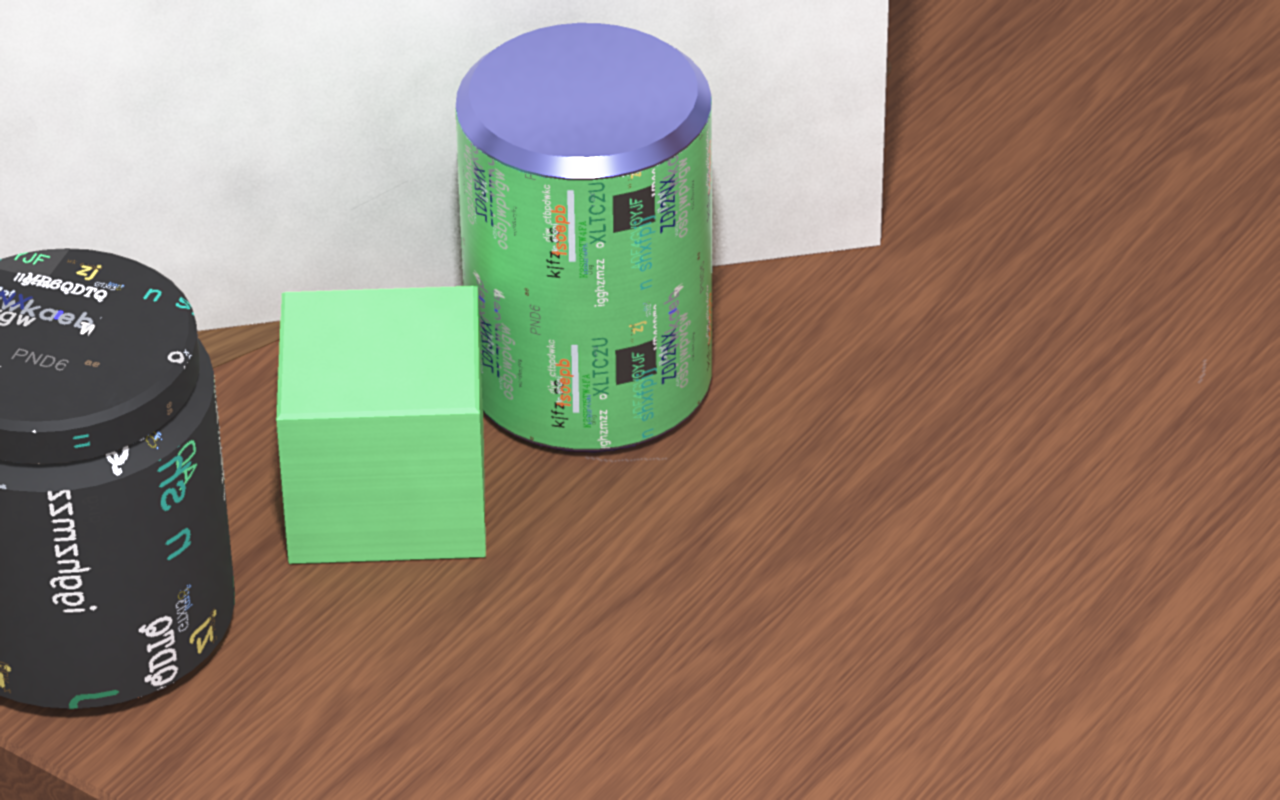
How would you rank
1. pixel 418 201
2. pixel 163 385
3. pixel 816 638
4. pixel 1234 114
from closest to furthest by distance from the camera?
pixel 163 385 → pixel 816 638 → pixel 418 201 → pixel 1234 114

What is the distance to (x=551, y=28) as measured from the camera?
49.46 inches

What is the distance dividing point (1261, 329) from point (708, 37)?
19.4 cm

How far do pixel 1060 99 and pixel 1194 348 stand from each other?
133 millimetres

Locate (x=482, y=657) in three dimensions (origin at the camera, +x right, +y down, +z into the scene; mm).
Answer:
(-45, 73, 1212)

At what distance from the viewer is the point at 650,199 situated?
121.9 centimetres

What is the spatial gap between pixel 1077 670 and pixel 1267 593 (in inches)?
2.56

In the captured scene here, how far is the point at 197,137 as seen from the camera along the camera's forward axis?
1.28 meters

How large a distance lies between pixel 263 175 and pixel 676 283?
0.447 feet

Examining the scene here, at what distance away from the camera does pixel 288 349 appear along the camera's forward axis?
122.8cm

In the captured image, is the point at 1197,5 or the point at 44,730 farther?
the point at 1197,5

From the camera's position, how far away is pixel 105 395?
1.14 meters

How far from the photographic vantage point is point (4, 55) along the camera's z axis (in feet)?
4.09

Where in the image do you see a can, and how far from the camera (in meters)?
[588, 233], 1.220 meters

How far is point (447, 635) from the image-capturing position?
121.9 cm

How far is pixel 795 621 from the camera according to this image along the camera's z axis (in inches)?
48.12

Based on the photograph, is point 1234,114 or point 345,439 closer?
point 345,439

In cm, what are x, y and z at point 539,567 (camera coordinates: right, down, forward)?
(-2.9, 4.9, 124.1)
